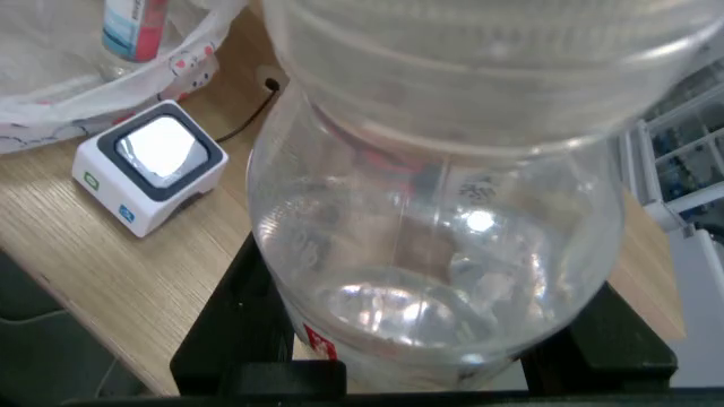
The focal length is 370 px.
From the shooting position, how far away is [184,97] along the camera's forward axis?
0.473 meters

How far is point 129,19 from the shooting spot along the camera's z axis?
1.223 ft
